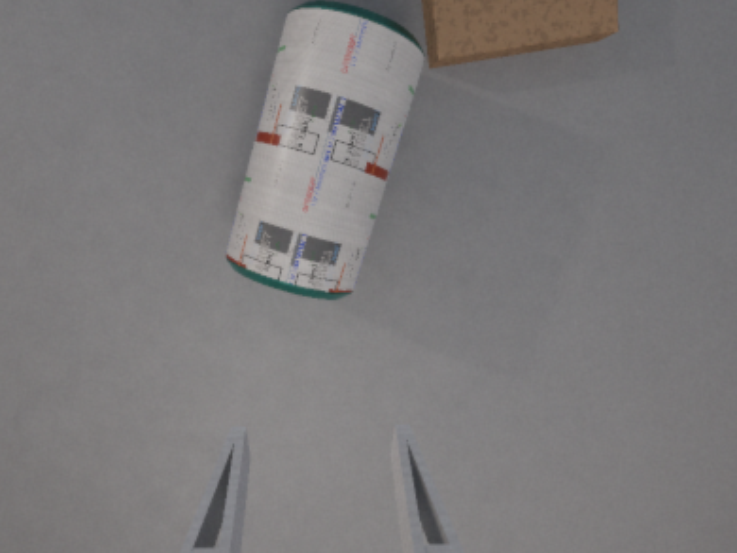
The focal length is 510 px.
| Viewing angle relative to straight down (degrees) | 12° |
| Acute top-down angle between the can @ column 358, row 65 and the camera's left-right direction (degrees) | 73° |
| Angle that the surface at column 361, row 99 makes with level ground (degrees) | 15° |
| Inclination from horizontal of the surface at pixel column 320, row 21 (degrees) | 31° |
